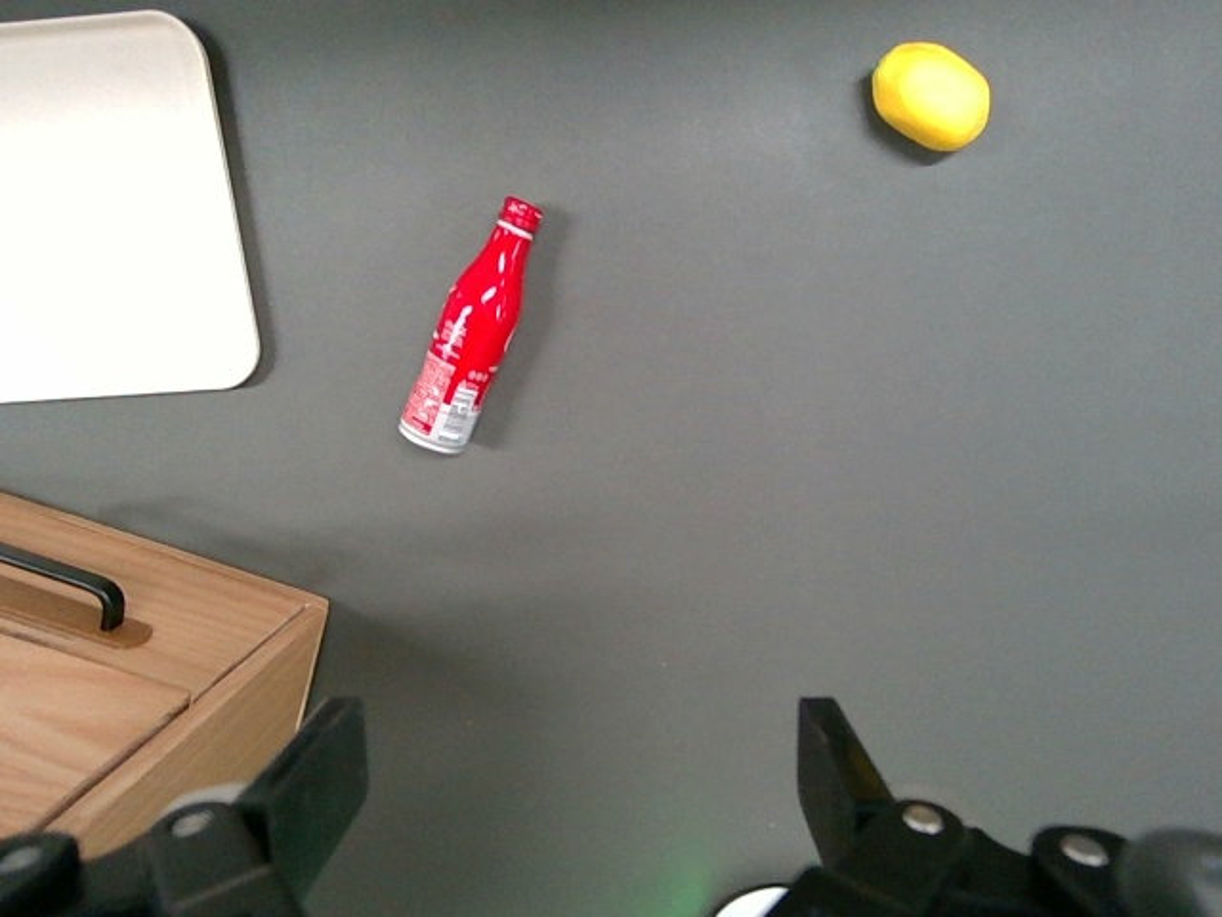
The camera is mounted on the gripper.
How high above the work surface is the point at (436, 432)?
1.9 inches
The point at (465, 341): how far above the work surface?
1.9 inches
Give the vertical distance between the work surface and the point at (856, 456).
0.0 inches
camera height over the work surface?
22.0 inches
